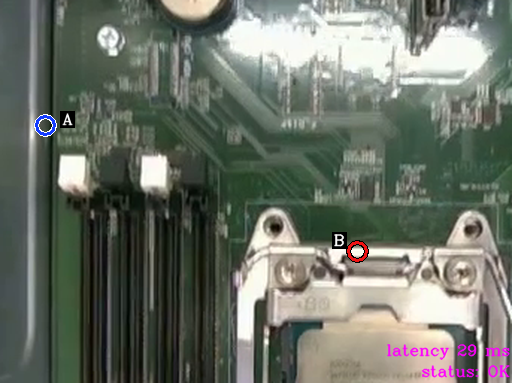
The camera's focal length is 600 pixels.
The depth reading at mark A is 17.4 centimeters.
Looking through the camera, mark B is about 15.9 centimeters away.
